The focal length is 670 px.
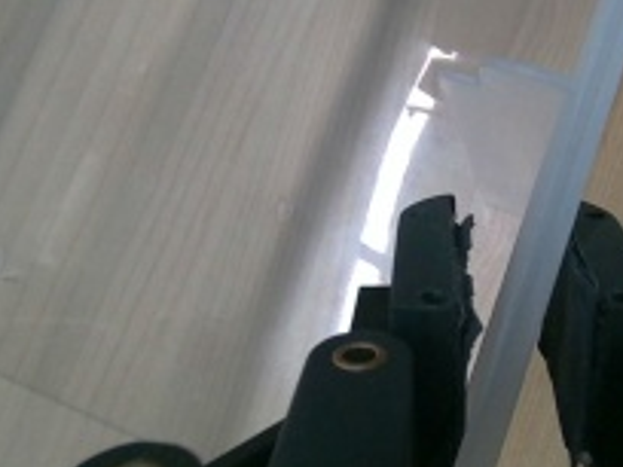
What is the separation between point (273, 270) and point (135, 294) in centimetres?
4.1

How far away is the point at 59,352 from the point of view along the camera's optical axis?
205 millimetres

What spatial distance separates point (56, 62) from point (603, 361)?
7.71 inches

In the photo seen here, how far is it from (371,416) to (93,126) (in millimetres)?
171

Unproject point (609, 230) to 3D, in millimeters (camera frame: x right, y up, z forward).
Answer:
(42, 0, 89)

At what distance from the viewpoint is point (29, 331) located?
20.9cm

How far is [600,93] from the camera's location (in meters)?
0.079

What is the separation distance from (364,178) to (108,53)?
91 mm

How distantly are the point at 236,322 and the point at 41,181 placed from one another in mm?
76

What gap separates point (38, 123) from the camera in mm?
218

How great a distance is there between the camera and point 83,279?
206mm

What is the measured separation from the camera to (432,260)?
8.8cm

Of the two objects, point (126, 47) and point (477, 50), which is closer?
point (477, 50)

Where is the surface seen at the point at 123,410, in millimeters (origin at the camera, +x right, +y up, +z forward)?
(-50, -49, 197)

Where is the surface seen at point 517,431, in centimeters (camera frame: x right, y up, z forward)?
(5.2, -5.0, 16.2)

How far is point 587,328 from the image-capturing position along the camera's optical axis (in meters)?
0.076

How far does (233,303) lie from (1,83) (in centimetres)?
10.4

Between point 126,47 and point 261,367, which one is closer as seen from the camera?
point 261,367

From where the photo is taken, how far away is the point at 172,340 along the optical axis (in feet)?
0.641

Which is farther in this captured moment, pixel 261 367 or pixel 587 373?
pixel 261 367

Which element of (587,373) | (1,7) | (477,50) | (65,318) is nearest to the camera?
(587,373)

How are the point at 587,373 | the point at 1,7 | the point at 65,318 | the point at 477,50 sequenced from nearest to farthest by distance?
the point at 587,373
the point at 477,50
the point at 65,318
the point at 1,7

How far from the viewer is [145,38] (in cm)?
21.2
